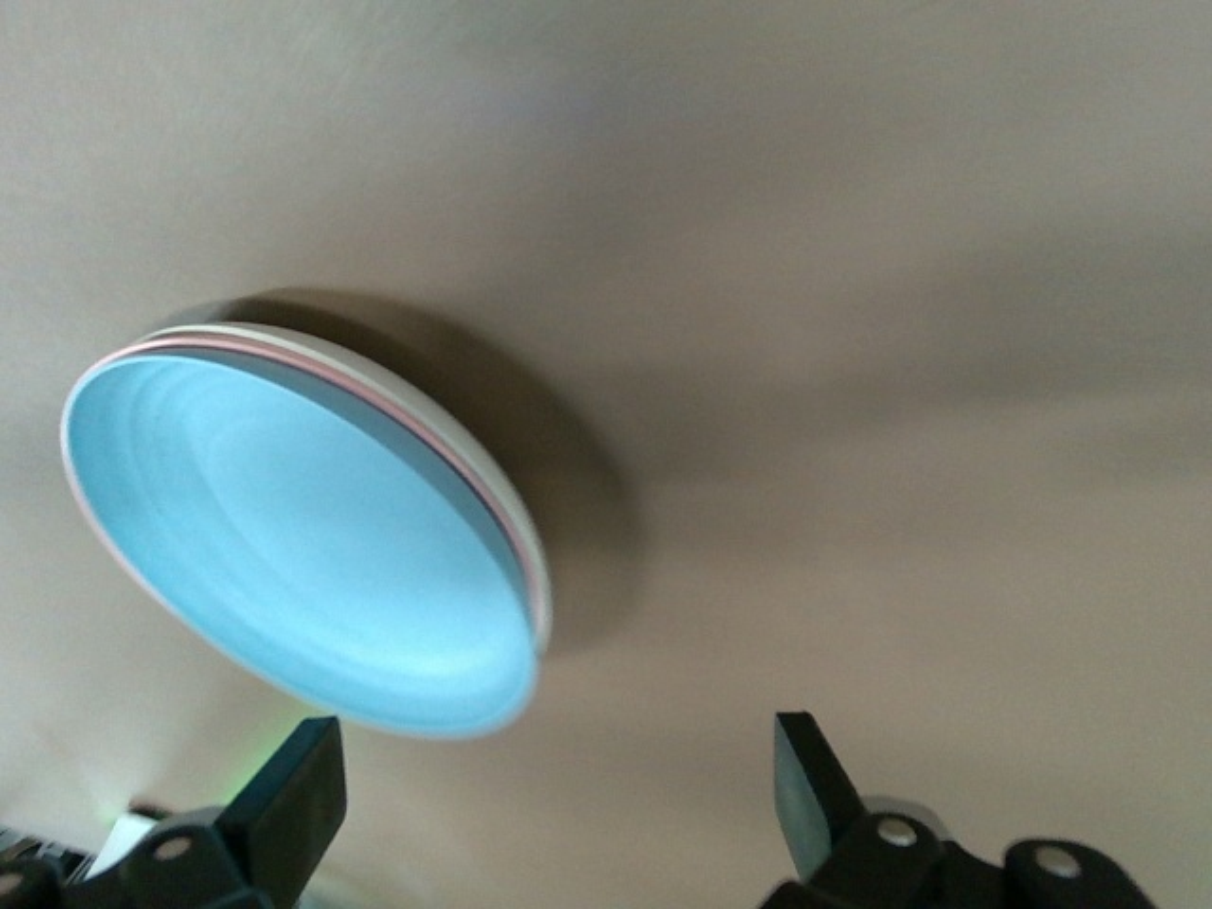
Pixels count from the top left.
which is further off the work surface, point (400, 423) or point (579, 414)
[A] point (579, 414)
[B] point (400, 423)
[B] point (400, 423)
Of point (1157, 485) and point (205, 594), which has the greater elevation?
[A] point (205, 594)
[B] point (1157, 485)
[A] point (205, 594)
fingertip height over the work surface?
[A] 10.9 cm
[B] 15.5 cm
[A] 10.9 cm
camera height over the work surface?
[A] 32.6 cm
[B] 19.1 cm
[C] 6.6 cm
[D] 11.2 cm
[B] 19.1 cm
